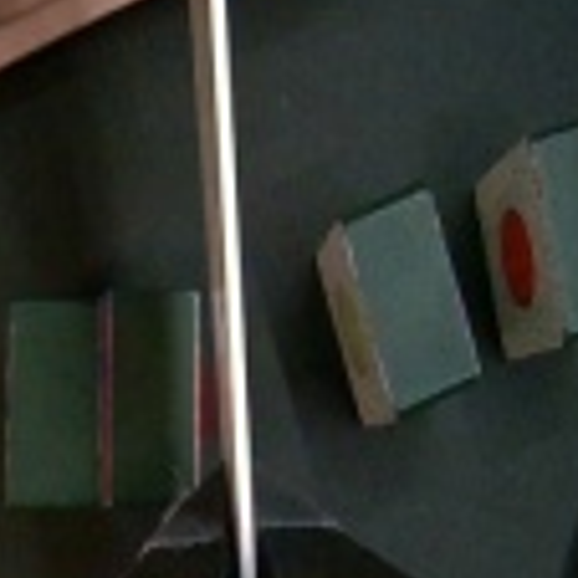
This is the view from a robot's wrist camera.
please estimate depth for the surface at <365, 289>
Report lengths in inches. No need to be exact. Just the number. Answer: 10
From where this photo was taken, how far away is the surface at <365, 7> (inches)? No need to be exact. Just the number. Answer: 12
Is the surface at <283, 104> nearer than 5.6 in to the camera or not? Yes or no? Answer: No.
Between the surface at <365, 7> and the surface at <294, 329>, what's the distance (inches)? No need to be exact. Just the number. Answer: 4
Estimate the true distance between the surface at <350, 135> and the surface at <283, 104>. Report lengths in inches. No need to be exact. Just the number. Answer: 1
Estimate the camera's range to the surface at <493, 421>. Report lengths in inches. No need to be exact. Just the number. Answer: 12
